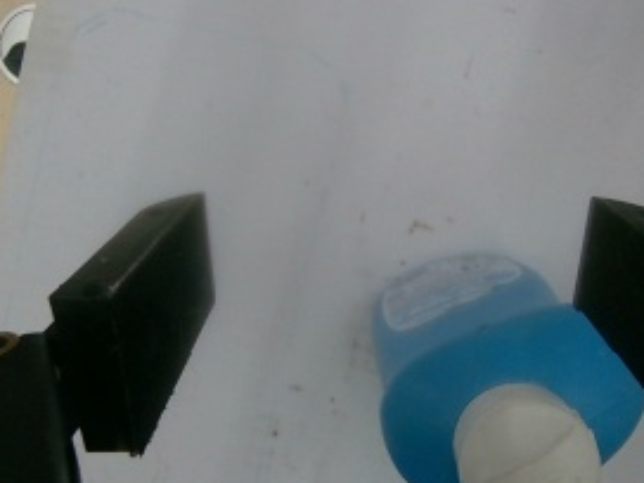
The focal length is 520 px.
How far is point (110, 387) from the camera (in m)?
0.070
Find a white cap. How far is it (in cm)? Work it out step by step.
Location: (526, 448)
Edges: (455, 438), (593, 438)
Apparent span = 593 - 455 = 138 px
Physical span ≈ 3.1 cm
Distance = focal length · physical span / apparent span = 520 · 3.1 / 138 = 11.7 cm
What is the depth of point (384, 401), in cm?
15.6
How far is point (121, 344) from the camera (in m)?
0.069
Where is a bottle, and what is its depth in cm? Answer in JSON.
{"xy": [514, 398], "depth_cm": 12.4}
